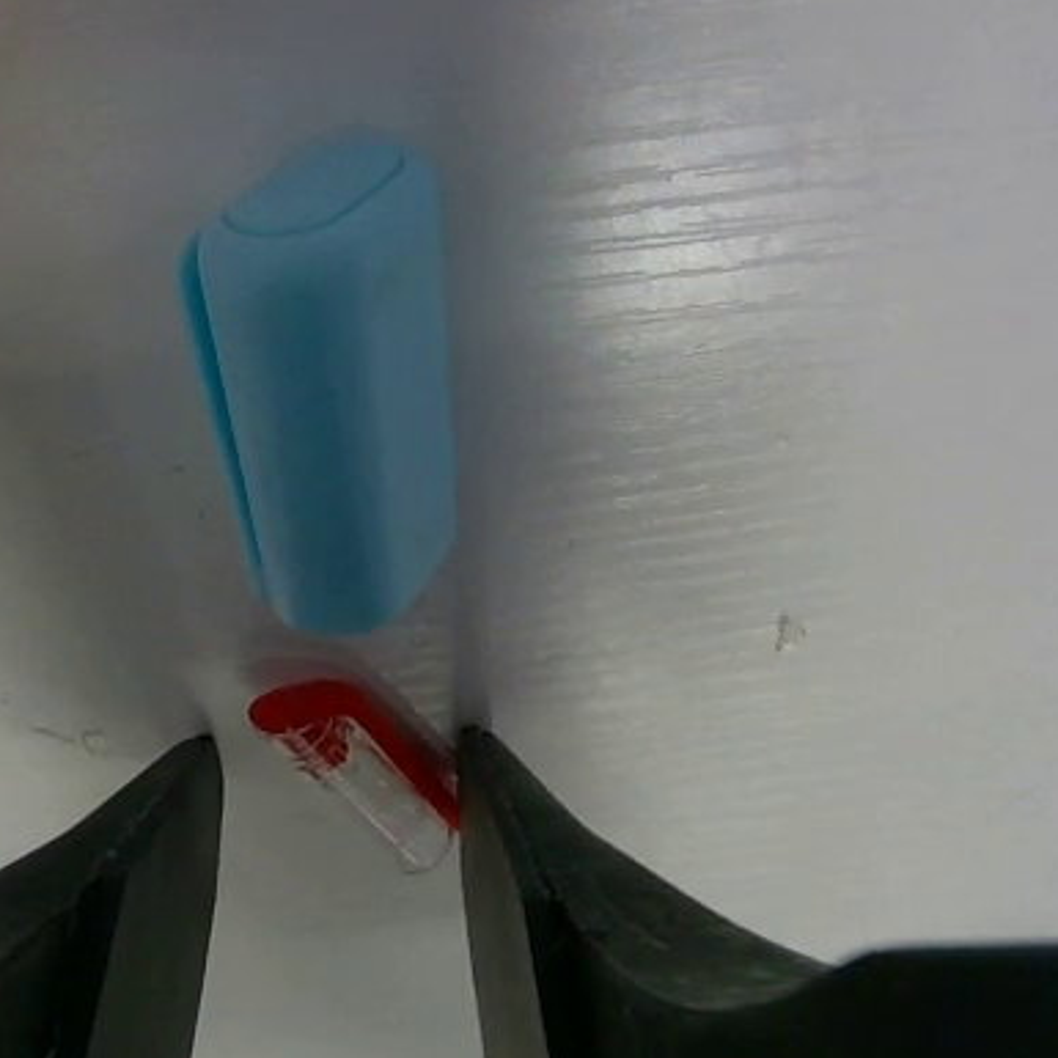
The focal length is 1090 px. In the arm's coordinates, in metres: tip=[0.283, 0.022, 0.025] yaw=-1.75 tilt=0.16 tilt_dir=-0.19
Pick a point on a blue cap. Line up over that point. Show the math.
Blue cap: pixel (311, 289)
Spot straight below the gripper: (338, 755)
Gap right in the image ≈ 0.002 m
Gap up in the image ≈ 0.075 m
Image right, in the arm's axes = (cos(yaw), sin(yaw)) = (cos(-1.75), sin(-1.75)) = (-0.178, -0.984)
Image up, in the arm's axes = (-sin(yaw), cos(yaw)) = (0.984, -0.178)
Move = gap right · image right + gap up · image up = 0.002 · (-0.178, -0.984) + 0.075 · (0.984, -0.178) = (0.073, -0.015) m
New position = tip + move = (0.283, 0.022) + (0.073, -0.015) = (0.356, 0.007) m
Length of the move = √(0.073² + (-0.015)²) = 0.075 m
Lined up already (within 0.02 m)? 0.075 ≥ 0.02, so no
